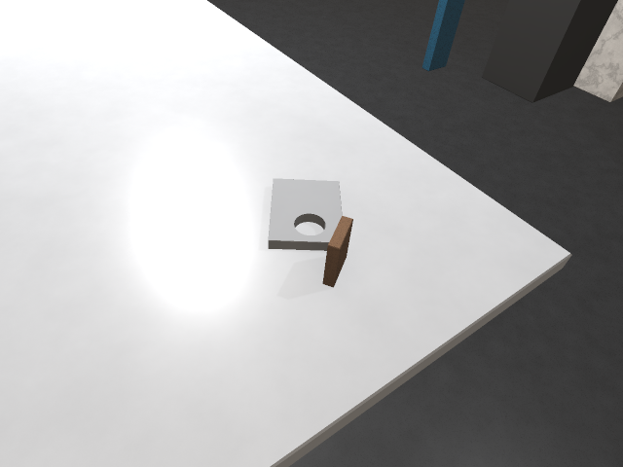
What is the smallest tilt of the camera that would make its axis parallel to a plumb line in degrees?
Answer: 45
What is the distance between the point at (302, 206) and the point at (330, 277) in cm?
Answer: 11.9
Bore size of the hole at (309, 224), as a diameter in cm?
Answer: 3.8
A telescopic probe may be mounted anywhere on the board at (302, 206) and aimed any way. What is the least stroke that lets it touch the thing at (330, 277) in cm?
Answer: 0.5
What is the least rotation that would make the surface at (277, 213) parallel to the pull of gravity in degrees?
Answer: 90
